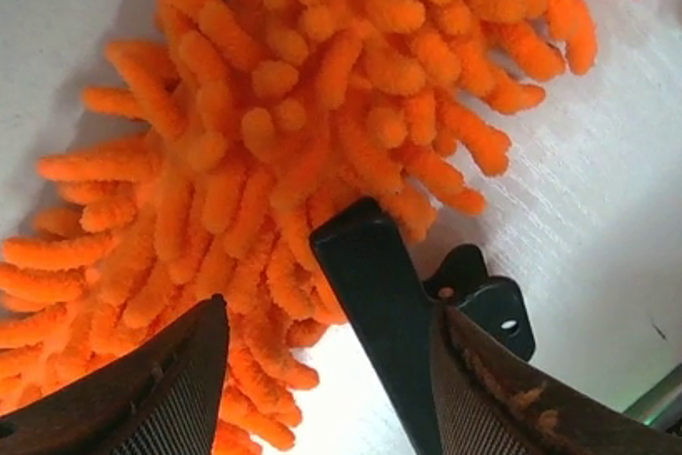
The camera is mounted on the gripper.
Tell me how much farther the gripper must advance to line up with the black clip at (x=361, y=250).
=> 1.6cm.
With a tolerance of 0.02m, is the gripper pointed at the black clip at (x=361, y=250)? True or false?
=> True.
